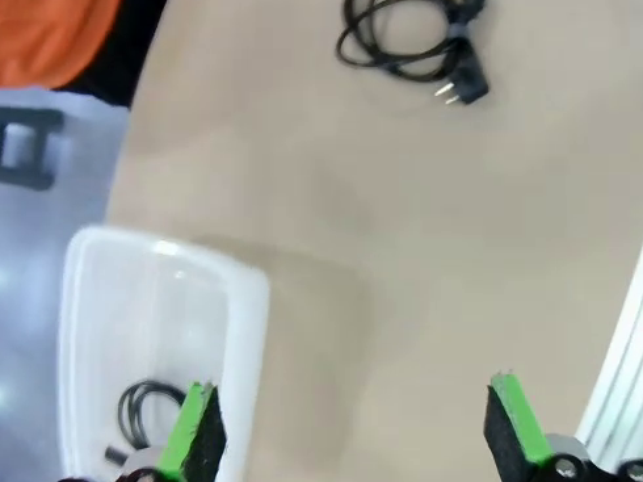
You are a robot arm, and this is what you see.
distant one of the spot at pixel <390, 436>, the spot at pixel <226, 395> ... The spot at pixel <390, 436>.
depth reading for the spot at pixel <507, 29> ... 42.3 centimeters.
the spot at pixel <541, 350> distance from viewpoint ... 42.0 centimeters.
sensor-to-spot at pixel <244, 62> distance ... 50.8 centimeters.
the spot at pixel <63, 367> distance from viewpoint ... 45.8 centimeters.
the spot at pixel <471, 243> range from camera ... 43.9 centimeters.
